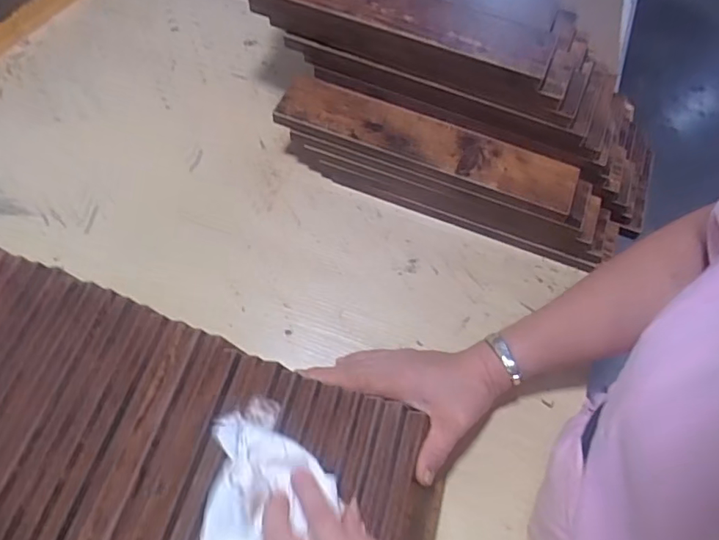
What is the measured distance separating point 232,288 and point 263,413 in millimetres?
160

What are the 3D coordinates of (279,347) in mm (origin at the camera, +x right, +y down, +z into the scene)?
(-78, 76, 528)

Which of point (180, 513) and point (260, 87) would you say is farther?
point (260, 87)

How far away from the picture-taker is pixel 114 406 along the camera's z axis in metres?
0.43

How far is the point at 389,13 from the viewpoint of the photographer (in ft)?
1.63

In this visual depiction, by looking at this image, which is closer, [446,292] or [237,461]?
[237,461]

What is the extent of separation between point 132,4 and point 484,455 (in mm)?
724

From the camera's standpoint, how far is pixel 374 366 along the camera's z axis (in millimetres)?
483

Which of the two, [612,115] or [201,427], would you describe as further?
[612,115]

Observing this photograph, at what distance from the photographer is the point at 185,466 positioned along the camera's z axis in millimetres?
414

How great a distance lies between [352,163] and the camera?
1.896ft

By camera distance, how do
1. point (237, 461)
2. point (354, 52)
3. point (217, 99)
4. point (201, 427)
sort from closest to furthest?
point (237, 461)
point (201, 427)
point (354, 52)
point (217, 99)

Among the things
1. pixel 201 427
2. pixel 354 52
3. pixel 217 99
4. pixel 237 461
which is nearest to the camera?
pixel 237 461

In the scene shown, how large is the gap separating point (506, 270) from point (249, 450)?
0.33m

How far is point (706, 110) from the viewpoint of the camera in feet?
6.94

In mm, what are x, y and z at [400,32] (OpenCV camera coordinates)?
(37, -216, 493)

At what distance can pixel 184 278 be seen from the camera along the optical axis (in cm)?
55.3

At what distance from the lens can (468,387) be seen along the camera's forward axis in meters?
0.45

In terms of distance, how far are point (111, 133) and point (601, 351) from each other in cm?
57.5

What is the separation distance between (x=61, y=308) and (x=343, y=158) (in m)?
0.30

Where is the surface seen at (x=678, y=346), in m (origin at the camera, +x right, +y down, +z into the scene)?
(0.168, 0.040, 0.286)

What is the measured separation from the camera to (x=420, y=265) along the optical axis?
0.57m

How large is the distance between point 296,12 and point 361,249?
0.797 ft
